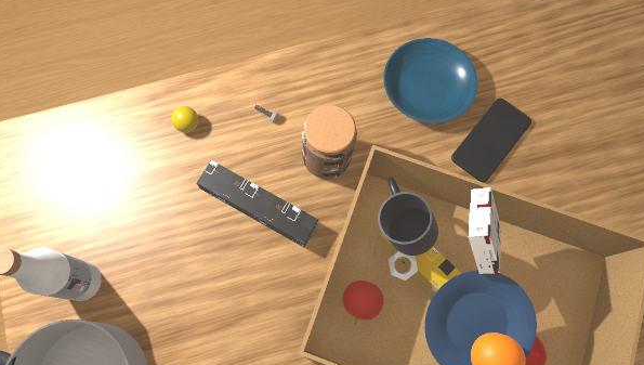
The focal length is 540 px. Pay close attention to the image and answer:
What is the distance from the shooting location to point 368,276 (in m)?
0.827

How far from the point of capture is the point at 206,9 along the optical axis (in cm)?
199.2

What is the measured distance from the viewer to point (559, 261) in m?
0.844

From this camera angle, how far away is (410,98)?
2.989 ft

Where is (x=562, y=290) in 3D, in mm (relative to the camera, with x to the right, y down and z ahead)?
(364, 164, 832)

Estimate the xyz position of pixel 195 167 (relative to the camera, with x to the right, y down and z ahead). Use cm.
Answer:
(-20.7, -2.5, 86.9)

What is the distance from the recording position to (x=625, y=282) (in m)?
0.769

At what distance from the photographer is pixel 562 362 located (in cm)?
80.3

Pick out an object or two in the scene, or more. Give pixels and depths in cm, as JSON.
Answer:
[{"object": "plate", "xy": [475, 317], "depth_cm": 74.1}, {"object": "phone", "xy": [490, 140], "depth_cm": 89.0}, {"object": "box", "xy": [484, 231], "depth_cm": 67.6}, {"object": "mug", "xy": [407, 221], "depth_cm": 78.7}]

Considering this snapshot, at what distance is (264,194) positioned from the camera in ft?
2.706

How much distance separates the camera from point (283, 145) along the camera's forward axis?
885 millimetres

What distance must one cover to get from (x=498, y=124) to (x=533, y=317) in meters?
0.324

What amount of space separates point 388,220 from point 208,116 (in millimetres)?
351

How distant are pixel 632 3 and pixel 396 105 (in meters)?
0.481

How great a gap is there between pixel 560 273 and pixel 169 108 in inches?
26.64
